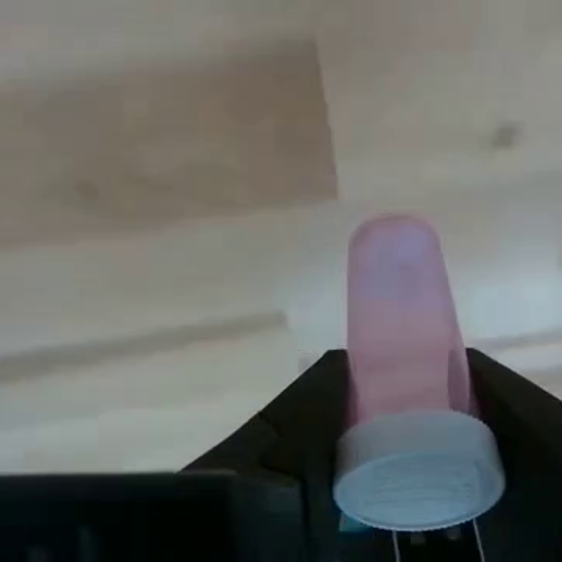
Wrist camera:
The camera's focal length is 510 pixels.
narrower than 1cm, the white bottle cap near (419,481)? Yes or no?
no
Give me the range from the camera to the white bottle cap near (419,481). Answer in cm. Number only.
7.5
